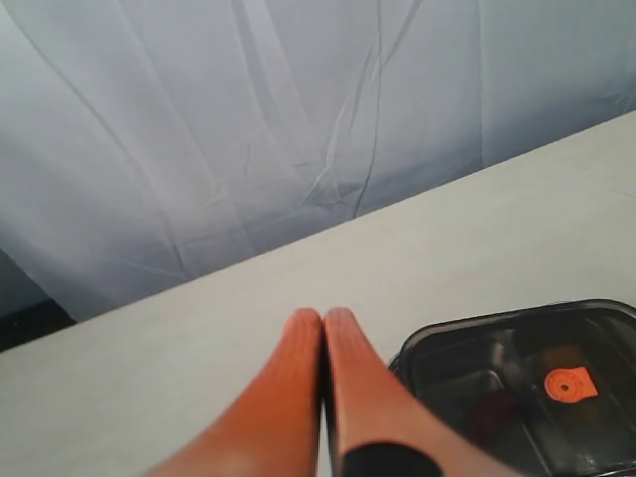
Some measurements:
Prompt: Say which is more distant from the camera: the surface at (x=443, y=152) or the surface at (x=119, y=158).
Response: the surface at (x=443, y=152)

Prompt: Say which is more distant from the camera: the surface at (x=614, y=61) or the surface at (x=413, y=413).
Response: the surface at (x=614, y=61)

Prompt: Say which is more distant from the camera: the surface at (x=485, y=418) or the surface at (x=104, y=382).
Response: the surface at (x=104, y=382)

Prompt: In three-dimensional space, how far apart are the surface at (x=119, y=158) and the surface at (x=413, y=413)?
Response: roughly 631 millimetres

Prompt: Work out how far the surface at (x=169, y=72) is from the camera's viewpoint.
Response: roughly 582 millimetres

